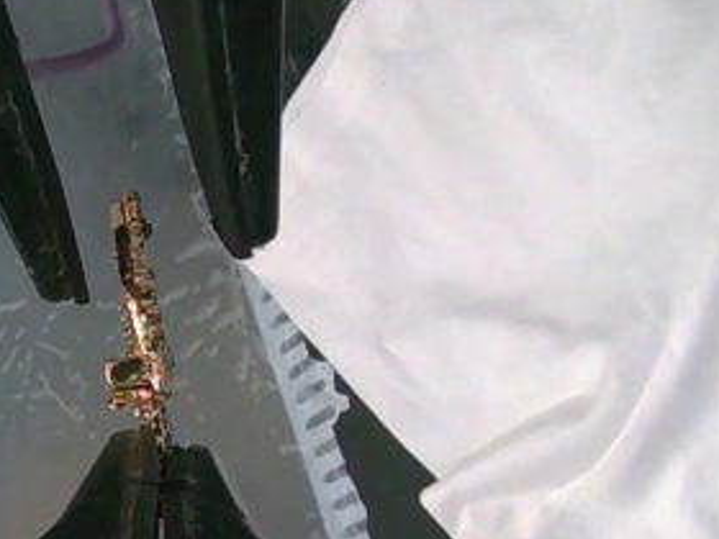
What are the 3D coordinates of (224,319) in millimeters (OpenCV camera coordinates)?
(-58, 21, 468)

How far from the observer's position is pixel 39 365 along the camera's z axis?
1.877ft

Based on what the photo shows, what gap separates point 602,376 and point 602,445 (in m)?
0.020

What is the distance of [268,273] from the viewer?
0.438m

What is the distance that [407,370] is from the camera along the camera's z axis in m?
0.392

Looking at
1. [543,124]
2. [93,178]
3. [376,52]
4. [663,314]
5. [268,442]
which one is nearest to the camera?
[663,314]

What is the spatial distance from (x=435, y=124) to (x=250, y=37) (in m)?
0.275

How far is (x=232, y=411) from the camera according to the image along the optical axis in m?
0.462

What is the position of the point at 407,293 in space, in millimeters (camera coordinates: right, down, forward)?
(15, 9, 395)

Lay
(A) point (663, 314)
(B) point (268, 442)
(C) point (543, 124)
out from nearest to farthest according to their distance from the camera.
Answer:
1. (A) point (663, 314)
2. (C) point (543, 124)
3. (B) point (268, 442)

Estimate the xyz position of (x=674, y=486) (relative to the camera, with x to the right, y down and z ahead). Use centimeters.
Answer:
(8.6, 6.1, 32.4)

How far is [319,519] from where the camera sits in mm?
426

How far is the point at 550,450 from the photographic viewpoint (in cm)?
34.8

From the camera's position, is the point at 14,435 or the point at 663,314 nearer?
the point at 663,314

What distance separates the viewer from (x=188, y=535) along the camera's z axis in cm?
9.9

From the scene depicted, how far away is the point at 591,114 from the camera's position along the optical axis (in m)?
0.348

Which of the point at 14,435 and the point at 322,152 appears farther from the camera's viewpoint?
the point at 14,435

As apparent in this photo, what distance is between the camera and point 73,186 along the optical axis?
1.811ft

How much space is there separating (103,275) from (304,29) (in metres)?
0.165

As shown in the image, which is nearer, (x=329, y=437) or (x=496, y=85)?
(x=496, y=85)

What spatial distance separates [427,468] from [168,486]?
278mm

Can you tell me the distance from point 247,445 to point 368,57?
0.163 metres

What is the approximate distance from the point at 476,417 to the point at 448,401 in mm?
12
